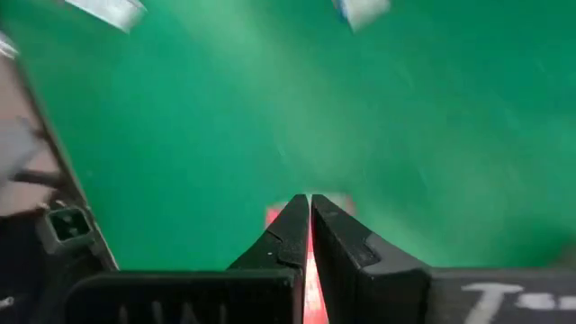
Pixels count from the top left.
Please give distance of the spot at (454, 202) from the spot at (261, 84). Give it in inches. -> Roughly 9 in.
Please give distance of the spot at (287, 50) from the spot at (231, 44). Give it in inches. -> Roughly 3 in.
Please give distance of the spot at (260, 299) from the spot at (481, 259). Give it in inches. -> Roughly 11 in.
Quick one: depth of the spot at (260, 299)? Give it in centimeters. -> Looks like 3 cm.
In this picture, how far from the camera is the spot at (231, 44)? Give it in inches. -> Roughly 13 in.
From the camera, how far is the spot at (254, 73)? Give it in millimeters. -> It's about 318 mm away.
